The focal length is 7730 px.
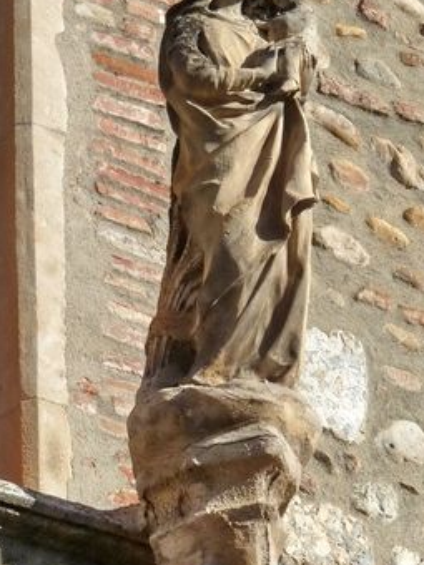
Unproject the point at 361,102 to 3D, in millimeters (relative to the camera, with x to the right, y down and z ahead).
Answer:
(434, -523, 22427)

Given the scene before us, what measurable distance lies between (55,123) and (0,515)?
4712 mm

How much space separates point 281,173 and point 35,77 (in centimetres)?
350

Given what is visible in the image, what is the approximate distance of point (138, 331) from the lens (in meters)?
20.8

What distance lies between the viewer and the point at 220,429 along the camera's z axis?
55.1 feet

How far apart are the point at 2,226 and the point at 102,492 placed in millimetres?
988

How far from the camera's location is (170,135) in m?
21.5

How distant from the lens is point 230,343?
56.3ft

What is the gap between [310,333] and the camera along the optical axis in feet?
70.3

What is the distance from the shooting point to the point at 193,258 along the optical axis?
17.5 meters

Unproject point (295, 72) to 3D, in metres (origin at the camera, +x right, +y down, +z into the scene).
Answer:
(0.19, -0.49, 17.86)

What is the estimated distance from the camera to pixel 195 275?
17448mm

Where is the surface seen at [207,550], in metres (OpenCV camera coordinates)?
(-0.01, 0.58, 16.60)

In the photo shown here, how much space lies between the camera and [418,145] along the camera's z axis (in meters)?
22.6

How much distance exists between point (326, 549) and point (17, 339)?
1135mm

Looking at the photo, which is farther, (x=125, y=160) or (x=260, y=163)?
(x=125, y=160)

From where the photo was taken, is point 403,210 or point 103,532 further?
point 403,210

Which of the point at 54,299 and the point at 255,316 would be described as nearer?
the point at 255,316

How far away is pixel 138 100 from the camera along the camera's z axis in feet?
70.3

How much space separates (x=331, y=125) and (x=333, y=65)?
0.26 m

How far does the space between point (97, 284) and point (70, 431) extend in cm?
65
